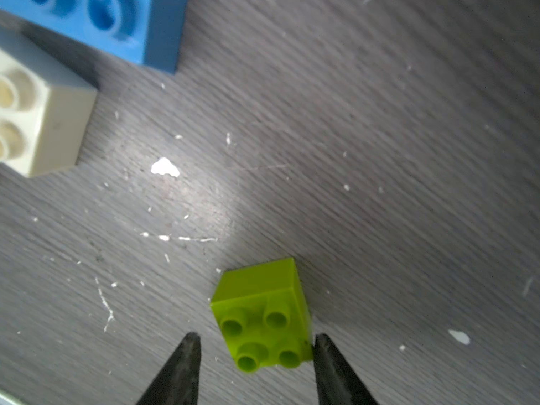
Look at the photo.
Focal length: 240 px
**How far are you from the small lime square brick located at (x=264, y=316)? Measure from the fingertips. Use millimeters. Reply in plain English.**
Measured from the fingertips, the small lime square brick located at (x=264, y=316) is 23 mm away.

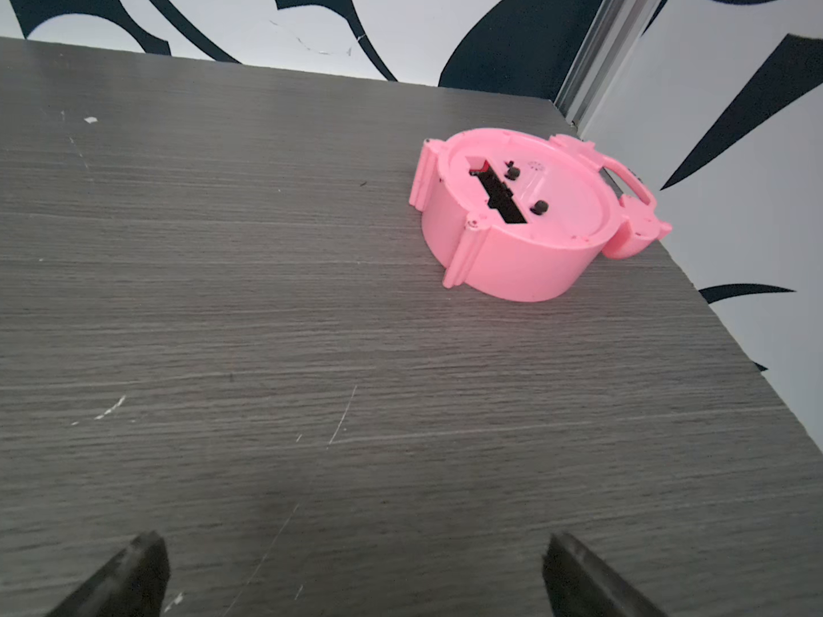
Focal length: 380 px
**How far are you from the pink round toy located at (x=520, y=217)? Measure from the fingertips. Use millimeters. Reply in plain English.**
Measured from the fingertips, the pink round toy located at (x=520, y=217) is 171 mm away.

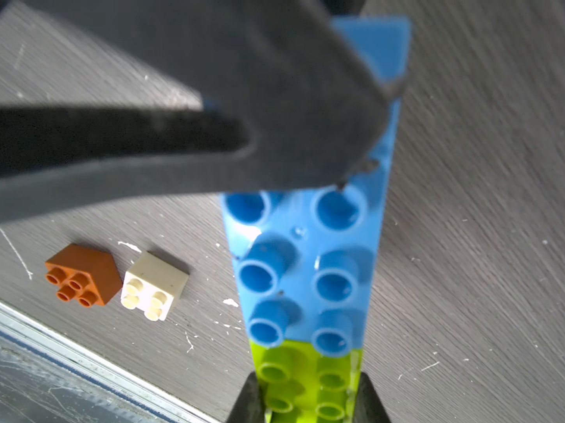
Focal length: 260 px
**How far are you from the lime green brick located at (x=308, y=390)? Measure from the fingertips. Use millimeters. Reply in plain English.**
Measured from the fingertips, the lime green brick located at (x=308, y=390) is 17 mm away.

